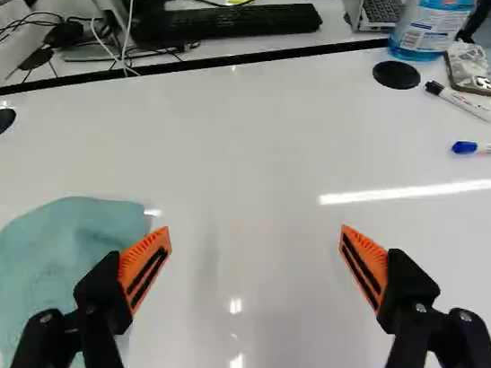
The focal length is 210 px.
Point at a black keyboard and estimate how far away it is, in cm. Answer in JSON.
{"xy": [179, 25], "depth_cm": 48.8}
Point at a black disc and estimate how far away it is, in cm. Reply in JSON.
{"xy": [394, 74], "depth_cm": 41.7}
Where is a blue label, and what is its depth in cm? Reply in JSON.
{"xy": [440, 1], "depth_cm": 34.5}
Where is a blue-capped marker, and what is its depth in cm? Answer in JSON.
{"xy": [462, 148], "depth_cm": 31.2}
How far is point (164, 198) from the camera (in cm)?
31.0
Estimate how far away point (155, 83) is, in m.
0.445
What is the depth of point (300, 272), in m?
0.252
